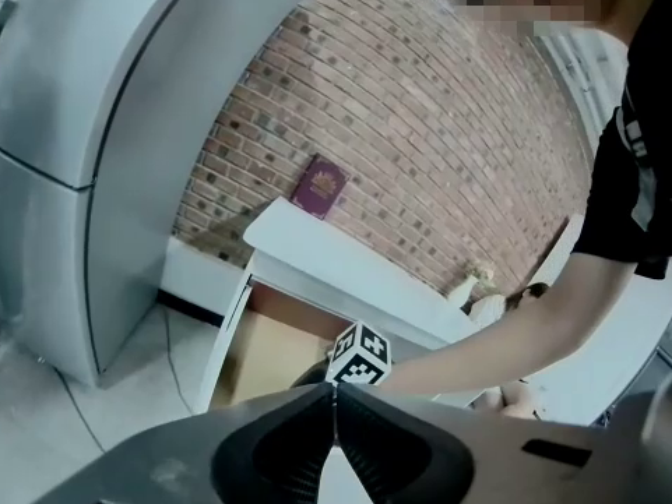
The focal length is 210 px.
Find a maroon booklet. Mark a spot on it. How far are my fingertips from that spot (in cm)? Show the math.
Where the fingertips would meet: at (347, 378), depth: about 11.0 cm
Maroon booklet: at (323, 184), depth: about 81.2 cm
Ahead = object depth - fingertip depth = 81.2 - 11.0 = 70.2 cm
Right of the fingertips: about -4.6 cm
Down from the fingertips: about -44.2 cm
Straight-line distance = sqrt(ahead^2 + right^2 + down^2) = sqrt(70.2^2 + (-4.6)^2 + (-44.2)^2) = 83.1 cm
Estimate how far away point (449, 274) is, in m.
1.213
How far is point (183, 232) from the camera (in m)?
0.843
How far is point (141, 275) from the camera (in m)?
0.642
